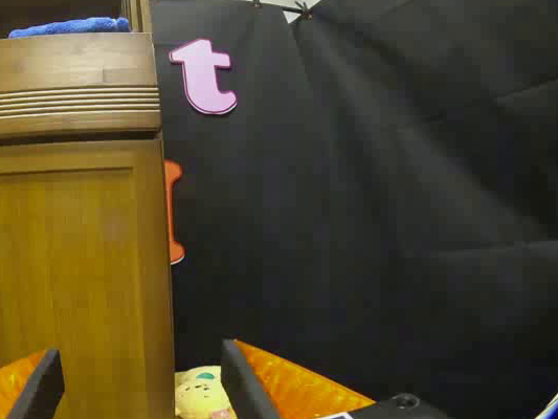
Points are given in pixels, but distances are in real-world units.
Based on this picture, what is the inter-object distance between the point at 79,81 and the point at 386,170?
2.905ft

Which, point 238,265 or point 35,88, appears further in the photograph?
point 238,265

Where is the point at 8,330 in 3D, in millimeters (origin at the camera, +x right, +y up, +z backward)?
(-314, -181, -288)

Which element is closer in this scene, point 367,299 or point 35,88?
point 35,88

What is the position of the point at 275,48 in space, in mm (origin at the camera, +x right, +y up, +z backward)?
(46, 680, -1165)

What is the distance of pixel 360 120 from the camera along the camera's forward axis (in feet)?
3.434

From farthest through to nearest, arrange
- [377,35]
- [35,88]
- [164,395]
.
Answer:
[377,35] → [164,395] → [35,88]

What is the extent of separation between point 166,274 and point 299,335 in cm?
81.3

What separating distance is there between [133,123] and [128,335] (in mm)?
308

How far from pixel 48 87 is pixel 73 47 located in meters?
0.076

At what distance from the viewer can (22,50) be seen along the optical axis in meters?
0.284

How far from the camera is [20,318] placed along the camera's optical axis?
0.976 feet

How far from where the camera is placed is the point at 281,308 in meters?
1.092

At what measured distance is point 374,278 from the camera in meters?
0.997

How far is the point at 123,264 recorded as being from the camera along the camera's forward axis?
0.366 m

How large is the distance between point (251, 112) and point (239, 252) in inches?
20.80

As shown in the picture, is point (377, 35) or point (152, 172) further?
point (377, 35)

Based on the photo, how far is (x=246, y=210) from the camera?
1075 mm

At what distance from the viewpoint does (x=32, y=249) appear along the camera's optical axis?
0.308 m

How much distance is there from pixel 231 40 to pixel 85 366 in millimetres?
1224

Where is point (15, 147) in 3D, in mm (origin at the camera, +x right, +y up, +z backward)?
(-297, 87, -292)

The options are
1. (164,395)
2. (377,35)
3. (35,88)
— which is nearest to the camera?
(35,88)

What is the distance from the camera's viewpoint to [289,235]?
112.3cm
